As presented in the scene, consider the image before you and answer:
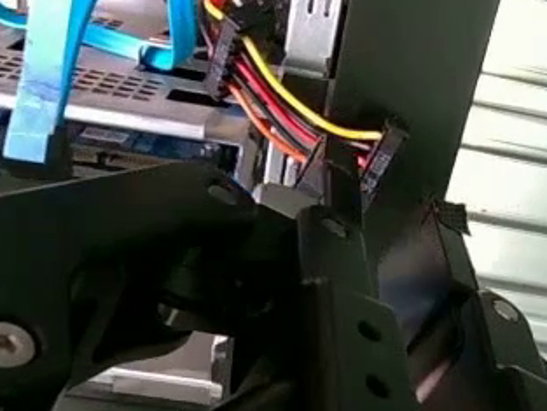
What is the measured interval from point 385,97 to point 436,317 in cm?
6.9

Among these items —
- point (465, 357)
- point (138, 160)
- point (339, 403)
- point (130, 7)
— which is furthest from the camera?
point (130, 7)

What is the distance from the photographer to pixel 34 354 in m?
0.070

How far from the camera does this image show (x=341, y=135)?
17.3 cm

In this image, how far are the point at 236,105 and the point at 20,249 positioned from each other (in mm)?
171

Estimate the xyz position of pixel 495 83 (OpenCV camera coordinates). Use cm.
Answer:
(11.4, -6.2, 34.9)

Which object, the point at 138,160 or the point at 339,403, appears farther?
the point at 138,160

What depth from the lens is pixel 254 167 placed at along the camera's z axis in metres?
0.216

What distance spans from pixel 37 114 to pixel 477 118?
26.3 cm

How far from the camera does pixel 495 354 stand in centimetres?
10.7

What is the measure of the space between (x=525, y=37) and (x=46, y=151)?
26.7 centimetres

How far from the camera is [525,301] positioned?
0.404 meters

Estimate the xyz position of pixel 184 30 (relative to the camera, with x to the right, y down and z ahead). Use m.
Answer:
(-0.029, -0.057, 0.235)

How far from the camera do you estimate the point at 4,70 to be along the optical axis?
0.237 meters

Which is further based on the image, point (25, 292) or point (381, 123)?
point (381, 123)

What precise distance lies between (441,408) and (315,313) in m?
0.036

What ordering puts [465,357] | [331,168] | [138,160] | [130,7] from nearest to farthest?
[465,357]
[331,168]
[138,160]
[130,7]

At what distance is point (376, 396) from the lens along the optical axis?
8.0 centimetres

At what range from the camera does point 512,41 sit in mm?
340

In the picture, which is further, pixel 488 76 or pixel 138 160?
pixel 488 76

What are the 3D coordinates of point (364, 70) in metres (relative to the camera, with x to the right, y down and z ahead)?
(0.023, -0.034, 0.175)

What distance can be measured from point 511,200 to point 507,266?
4.3 centimetres

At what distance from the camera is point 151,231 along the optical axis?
97 millimetres
